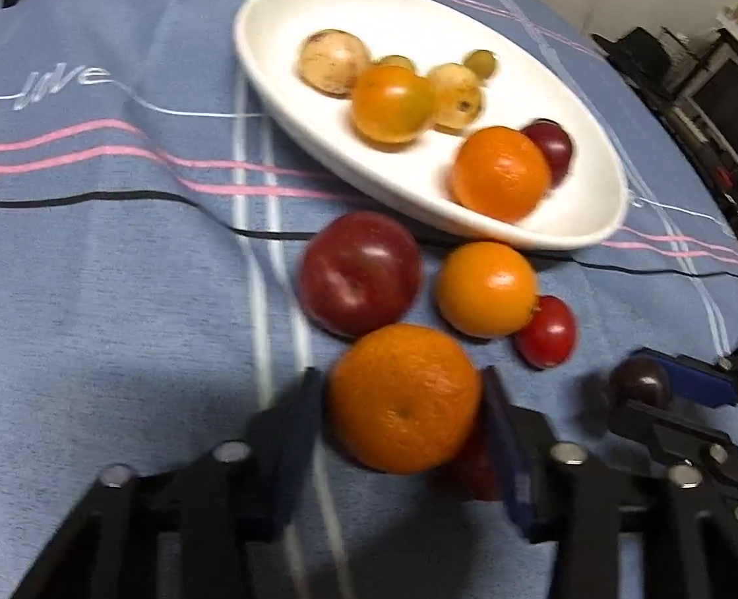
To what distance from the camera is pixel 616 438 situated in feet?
0.51

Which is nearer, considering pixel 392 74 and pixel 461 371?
pixel 461 371

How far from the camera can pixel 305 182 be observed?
16.7 centimetres

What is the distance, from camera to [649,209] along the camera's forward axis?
26.5 centimetres

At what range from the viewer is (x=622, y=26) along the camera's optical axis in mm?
970

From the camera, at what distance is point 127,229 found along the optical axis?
0.12 meters

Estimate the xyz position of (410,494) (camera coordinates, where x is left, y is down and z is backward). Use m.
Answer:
(-0.013, 0.064, -0.122)

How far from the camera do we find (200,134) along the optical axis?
164mm

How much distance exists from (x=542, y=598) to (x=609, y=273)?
7.10 inches

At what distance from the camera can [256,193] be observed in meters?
0.16

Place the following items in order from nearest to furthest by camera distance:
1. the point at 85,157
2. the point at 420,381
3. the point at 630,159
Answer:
the point at 420,381, the point at 85,157, the point at 630,159

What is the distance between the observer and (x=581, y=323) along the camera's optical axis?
18.2 cm

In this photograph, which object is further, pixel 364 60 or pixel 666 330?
pixel 666 330

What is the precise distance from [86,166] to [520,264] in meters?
0.17

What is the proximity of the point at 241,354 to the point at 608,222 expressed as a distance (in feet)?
0.61

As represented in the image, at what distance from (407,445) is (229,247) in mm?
88

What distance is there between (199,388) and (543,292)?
0.15 m

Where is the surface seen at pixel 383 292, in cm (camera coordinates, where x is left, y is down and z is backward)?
(-0.4, -0.2, -12.0)

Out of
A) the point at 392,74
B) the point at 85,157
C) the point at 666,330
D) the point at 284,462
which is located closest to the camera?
the point at 284,462

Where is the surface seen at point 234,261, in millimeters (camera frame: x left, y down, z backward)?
(46, -13, -133)

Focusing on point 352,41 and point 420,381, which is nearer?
point 420,381

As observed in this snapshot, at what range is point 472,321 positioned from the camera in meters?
0.14

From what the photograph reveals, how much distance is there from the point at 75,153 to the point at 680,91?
1767mm
